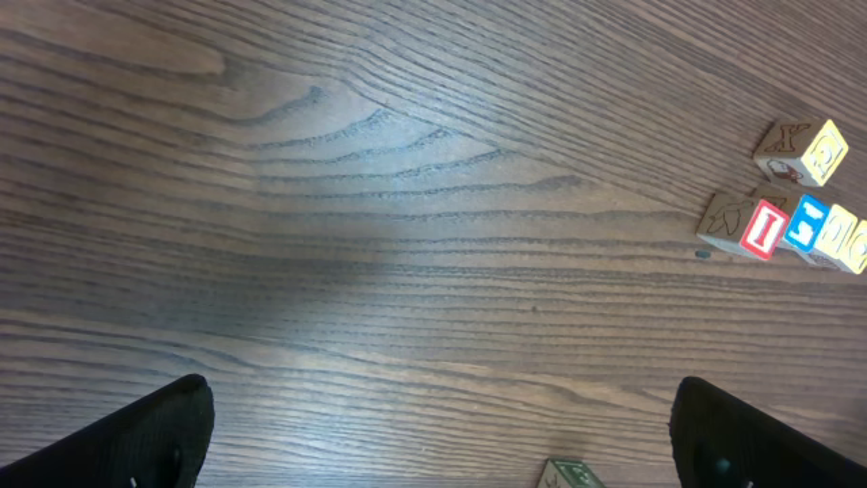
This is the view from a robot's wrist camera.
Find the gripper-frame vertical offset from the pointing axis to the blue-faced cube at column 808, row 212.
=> Go 0.027 m down.
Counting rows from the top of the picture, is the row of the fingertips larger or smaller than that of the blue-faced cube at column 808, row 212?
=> The row number is larger for the fingertips.
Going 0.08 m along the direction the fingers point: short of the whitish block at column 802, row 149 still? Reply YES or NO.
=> YES
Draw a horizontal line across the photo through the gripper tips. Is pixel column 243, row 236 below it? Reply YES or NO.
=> NO.
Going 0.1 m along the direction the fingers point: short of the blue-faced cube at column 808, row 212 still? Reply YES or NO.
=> YES
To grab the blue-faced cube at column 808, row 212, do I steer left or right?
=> Looks like right.
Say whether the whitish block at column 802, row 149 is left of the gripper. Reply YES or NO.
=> NO
